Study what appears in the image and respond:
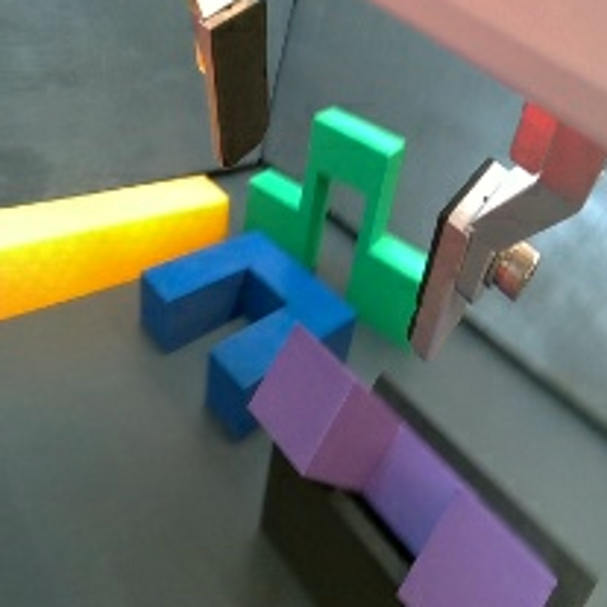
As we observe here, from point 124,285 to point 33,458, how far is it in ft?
0.405

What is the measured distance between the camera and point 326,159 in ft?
1.079

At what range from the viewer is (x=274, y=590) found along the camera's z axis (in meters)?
0.199

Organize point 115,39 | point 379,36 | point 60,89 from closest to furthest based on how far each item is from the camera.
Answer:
point 60,89 < point 115,39 < point 379,36

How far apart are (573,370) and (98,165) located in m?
0.397

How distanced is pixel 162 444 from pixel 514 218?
0.650ft

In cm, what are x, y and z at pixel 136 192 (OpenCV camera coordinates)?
(-12.3, -6.1, 33.6)

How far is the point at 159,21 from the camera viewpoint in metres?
0.442

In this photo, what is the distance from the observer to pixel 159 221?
326mm

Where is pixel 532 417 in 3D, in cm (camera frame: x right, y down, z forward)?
(15.9, 6.0, 31.9)

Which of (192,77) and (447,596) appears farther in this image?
(192,77)

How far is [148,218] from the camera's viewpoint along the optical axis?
1.045 ft

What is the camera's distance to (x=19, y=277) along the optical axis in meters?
0.272

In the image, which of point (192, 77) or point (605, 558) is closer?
point (605, 558)

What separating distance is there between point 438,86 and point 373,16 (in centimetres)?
11.0

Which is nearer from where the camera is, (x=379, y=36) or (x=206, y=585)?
(x=206, y=585)

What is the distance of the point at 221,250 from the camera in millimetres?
319

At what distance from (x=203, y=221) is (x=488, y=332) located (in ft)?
0.765

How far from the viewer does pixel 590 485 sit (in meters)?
0.286

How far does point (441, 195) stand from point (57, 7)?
0.351 metres

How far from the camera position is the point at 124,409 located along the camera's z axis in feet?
0.816

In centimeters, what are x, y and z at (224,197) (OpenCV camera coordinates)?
(-6.2, -6.2, 36.0)

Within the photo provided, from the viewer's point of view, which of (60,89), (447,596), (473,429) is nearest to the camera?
(447,596)
